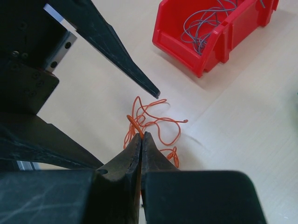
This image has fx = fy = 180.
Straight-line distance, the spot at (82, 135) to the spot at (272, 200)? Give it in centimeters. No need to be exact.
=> 30 cm
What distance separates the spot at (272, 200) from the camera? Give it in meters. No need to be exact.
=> 0.21 m
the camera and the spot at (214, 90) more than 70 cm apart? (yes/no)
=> no
